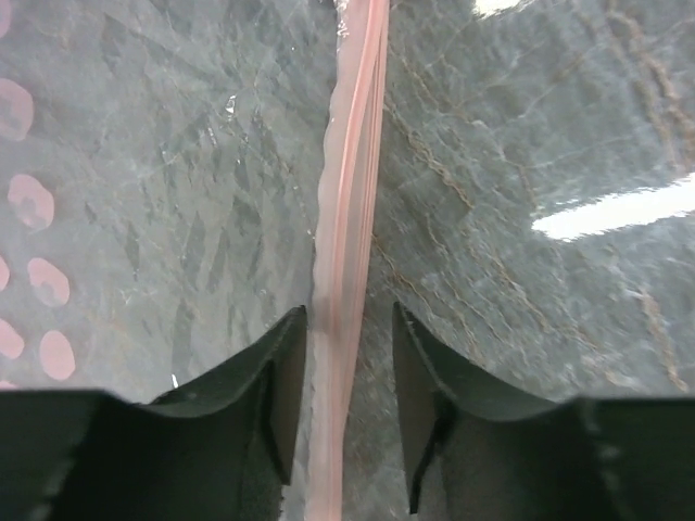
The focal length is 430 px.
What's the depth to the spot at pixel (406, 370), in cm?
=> 11.6
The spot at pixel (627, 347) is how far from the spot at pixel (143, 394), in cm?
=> 21.8
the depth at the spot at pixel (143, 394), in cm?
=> 21.8
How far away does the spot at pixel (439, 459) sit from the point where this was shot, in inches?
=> 2.9
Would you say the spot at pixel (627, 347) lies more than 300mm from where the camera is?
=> No
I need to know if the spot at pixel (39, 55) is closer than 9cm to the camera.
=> No
